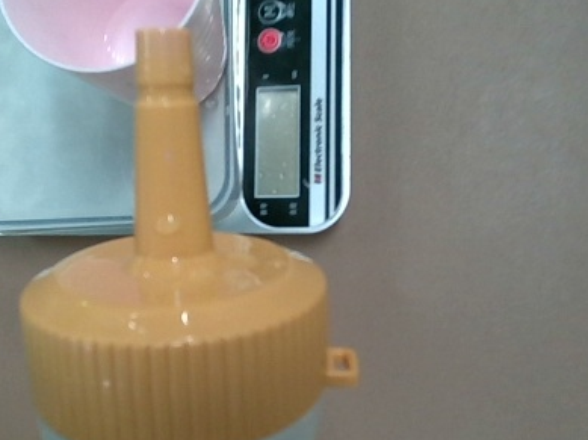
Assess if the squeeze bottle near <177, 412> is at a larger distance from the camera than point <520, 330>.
No.

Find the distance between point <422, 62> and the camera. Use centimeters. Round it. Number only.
30

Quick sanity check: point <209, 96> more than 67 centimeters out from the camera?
No.

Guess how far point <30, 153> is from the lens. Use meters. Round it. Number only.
0.29

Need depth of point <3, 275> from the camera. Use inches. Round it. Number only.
13

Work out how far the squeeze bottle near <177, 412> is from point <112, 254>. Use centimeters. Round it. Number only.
3

